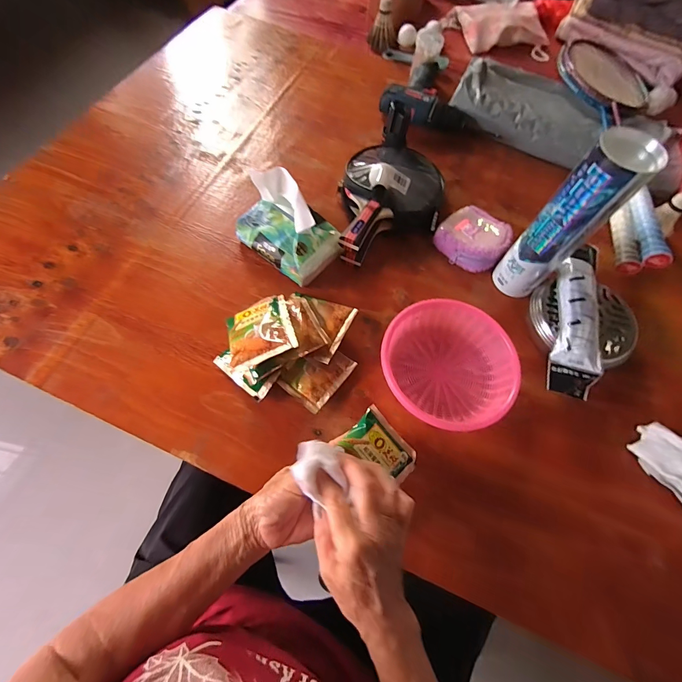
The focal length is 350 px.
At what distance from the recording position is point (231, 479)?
0.413m

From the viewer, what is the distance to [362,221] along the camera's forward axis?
20.68 inches

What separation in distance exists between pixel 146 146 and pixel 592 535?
901mm

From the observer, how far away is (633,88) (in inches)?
29.53

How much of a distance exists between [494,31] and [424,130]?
0.388 meters

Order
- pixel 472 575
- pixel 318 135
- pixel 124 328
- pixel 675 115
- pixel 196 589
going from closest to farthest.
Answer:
pixel 196 589, pixel 472 575, pixel 124 328, pixel 318 135, pixel 675 115

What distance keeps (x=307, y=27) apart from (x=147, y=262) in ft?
2.410

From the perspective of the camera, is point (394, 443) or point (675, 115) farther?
point (675, 115)

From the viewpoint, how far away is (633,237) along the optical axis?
0.529 metres

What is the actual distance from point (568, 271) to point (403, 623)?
47.6 centimetres

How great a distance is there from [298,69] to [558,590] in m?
1.009

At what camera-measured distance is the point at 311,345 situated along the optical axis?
440 millimetres

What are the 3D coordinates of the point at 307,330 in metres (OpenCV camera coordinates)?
(-0.043, -0.014, 0.446)

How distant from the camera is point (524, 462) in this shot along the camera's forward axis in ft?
1.444

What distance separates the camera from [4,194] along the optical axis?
0.558 metres

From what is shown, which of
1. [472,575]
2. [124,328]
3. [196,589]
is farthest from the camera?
[124,328]

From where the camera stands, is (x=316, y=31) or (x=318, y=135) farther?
(x=316, y=31)

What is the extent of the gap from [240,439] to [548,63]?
1.081m

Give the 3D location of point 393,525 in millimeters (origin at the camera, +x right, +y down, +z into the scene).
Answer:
(49, 173, 333)

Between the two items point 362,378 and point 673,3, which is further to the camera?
point 673,3

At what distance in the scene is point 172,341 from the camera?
48.1 cm

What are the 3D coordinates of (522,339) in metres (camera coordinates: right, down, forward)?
(0.259, -0.002, 0.509)

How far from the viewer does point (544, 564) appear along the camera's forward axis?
40.7cm
